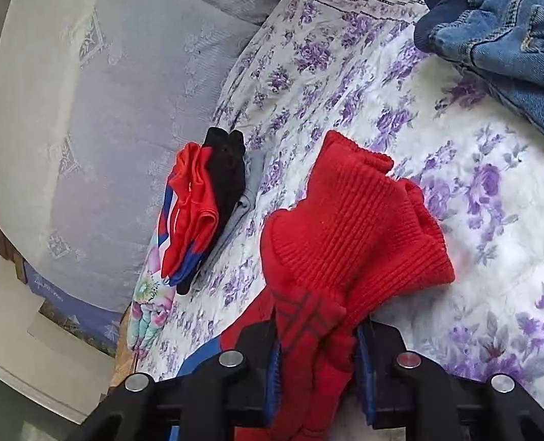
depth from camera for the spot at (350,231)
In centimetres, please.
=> 9.2cm
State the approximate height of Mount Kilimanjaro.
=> About 5,895 metres
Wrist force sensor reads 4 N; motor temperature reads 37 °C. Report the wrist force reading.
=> 4 N
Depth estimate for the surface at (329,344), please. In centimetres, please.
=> 9.6cm
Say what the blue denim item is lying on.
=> The purple-and-white floral fabric
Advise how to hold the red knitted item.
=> Grip gently to avoid snagging it
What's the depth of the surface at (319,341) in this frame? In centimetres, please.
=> 9.3cm
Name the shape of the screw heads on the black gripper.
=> Round
